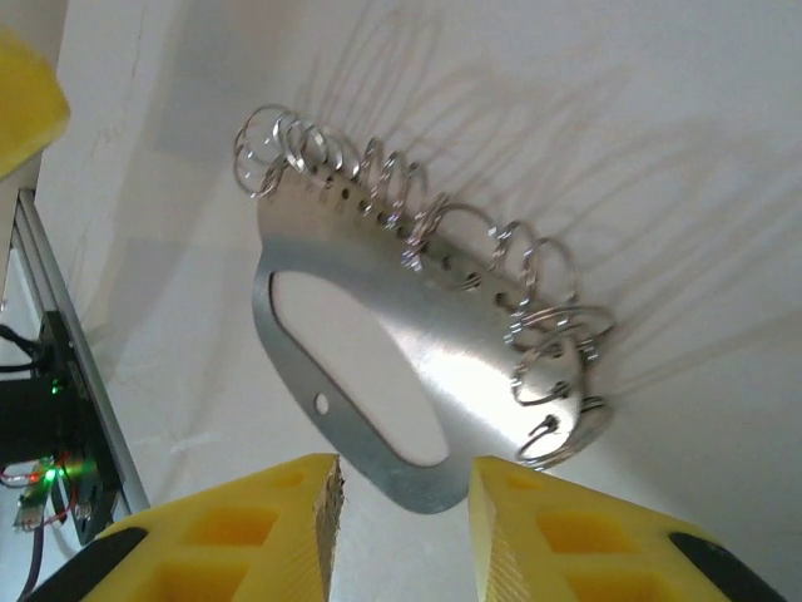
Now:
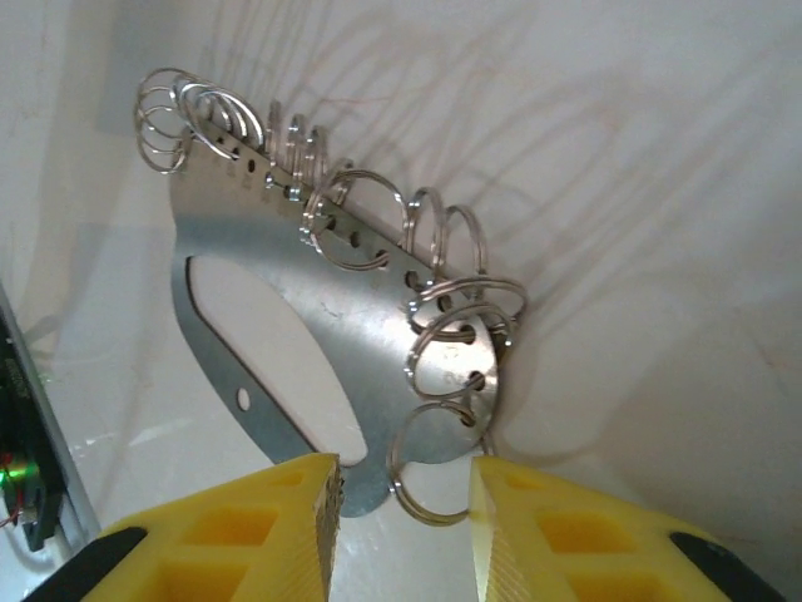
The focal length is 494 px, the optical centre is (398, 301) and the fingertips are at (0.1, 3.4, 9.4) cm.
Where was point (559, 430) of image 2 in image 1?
[639, 435]
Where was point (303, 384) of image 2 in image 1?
[386, 391]
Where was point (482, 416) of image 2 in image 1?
[566, 421]
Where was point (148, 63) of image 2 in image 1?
[244, 98]
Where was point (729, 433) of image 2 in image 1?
out of view
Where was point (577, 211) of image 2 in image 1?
[661, 246]
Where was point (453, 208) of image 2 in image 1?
[544, 240]
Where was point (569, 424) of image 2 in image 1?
[648, 430]
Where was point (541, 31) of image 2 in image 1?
[633, 92]
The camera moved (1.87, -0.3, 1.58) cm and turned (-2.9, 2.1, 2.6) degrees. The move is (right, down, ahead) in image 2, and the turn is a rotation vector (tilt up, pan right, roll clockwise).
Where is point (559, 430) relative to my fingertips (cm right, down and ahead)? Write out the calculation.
Same point in image 1: (639, 435)
Lens distortion: small
Corrected for the turn = (639, 435) rotated by (2.9, -2.1, -2.6) degrees = (619, 396)
Shift in x = 619 - 559 = 60 px
Pixels from centre = 619 - 398 = 221 px
Depth = (focal length × move right - pixels from centre × move ahead) / shift = (494 × 1.87 - 221 × 1.58) / 60 = (923.78 - 349.18) / 60 = 574.6 / 60 = 9.6 cm
Right of the camera = (x - centre x) × depth / focal length = (559 - 398) × 9.6 / 494 = 3.1 cm
Down from the camera = (y - centre y) × depth / focal length = (430 - 301) × 9.6 / 494 = 2.5 cm
Offset = (right, down, depth) - fingertips = (3.1, 2.5, 9.6) - (0.1, 3.4, 9.4) = (3.0, -0.9, 0.2) cm
Would the fingertips close on that exact spot? maybe
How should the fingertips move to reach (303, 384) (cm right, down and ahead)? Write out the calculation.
Same point in image 1: (386, 391)
Lens distortion: small
Corrected for the turn = (386, 391) rotated by (2.9, -2.1, -2.6) degrees = (372, 366)
Shift in x = 372 - 303 = 69 px
Pixels from centre = 372 - 398 = -26 px
Depth = (focal length × move right - pixels from centre × move ahead) / shift = (494 × 1.87 - (-26) × 1.58) / 69 = (923.78 - (-41.08)) / 69 = 964.86 / 69 = 14.0 cm
Right of the camera = (x - centre x) × depth / focal length = (303 - 398) × 14.0 / 494 = -2.7 cm
Down from the camera = (y - centre y) × depth / focal length = (384 - 301) × 14.0 / 494 = 2.4 cm
Offset = (right, down, depth) - fingertips = (-2.7, 2.4, 14.0) - (0.1, 3.4, 9.4) = (-2.8, -1.0, 4.6) cm
Would the fingertips close on that exact spot? no
